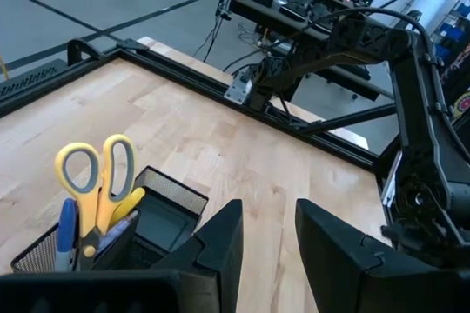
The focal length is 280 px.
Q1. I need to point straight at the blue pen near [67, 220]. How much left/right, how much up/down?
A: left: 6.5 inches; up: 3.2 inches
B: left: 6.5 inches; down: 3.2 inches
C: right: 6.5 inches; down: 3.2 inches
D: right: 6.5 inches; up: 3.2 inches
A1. B

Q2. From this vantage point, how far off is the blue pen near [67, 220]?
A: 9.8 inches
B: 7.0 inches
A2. A

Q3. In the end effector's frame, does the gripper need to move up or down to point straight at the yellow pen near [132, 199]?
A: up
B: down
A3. B

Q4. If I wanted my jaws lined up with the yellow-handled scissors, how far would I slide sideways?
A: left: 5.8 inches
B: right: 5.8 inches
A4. A

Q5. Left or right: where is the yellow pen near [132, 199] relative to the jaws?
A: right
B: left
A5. B

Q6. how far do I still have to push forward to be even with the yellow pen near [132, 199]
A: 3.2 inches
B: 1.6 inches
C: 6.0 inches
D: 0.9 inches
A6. C

